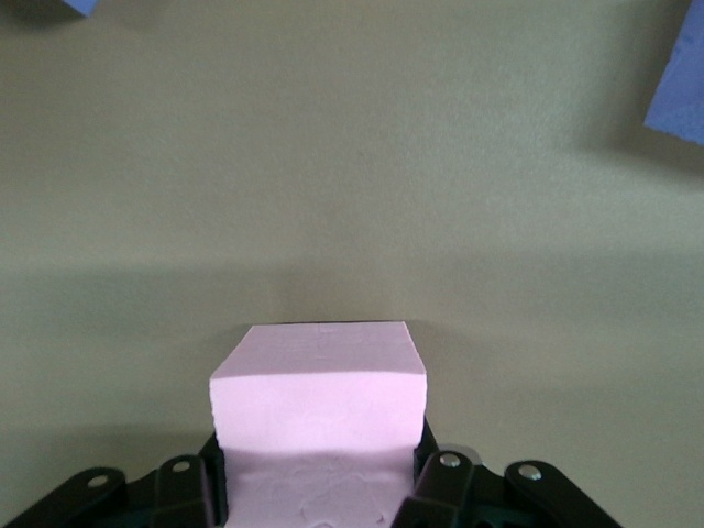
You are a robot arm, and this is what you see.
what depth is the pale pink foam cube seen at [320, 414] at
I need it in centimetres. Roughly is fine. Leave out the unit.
12
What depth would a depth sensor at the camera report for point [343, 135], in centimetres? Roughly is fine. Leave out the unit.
18
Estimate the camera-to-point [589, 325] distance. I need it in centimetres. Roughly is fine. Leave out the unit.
19
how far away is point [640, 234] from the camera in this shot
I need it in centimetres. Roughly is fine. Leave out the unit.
18
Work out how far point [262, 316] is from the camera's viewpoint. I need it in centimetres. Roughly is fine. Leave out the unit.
19
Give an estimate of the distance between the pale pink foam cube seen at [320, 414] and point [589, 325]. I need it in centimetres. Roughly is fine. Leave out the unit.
13
